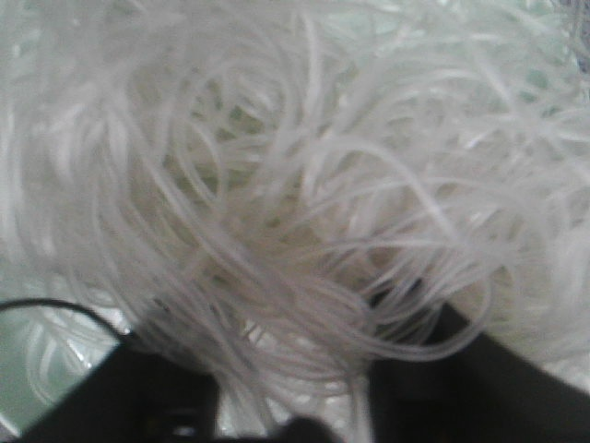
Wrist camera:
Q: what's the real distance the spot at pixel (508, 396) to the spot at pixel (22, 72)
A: 5.2 in or so.
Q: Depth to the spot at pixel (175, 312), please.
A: Maybe 4.0 in.
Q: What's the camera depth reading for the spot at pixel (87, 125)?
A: The spot at pixel (87, 125) sits about 4.6 in away.
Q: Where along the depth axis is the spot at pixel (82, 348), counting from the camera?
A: 5.2 in from the camera.
